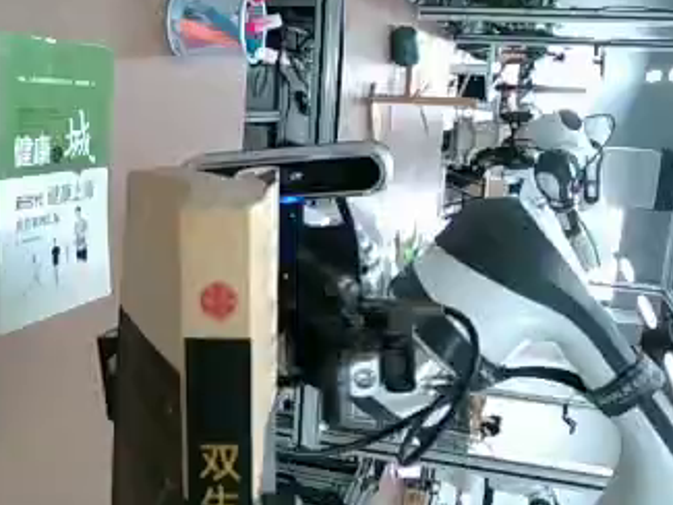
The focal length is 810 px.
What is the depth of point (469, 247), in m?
0.54
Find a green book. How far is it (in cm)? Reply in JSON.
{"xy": [48, 85], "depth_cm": 67.0}
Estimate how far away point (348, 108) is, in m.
1.99
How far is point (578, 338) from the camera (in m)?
0.53
